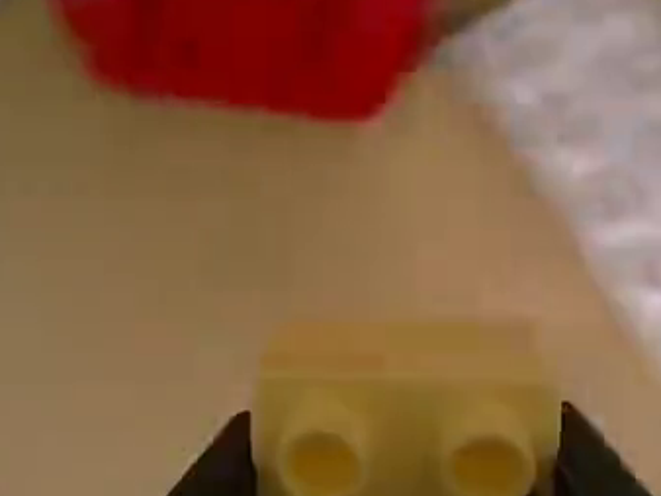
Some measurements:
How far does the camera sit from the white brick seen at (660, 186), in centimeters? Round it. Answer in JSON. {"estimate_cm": 14}
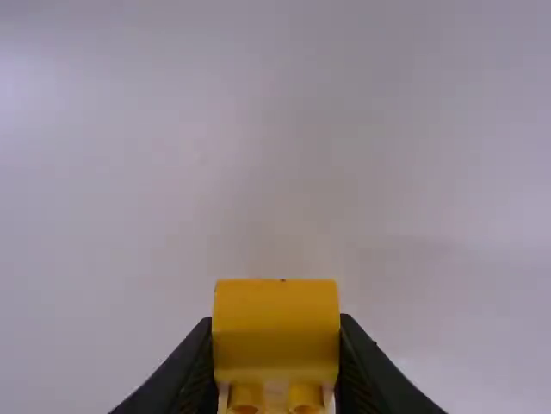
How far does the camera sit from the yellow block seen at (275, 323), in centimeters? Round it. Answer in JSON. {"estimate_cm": 8}
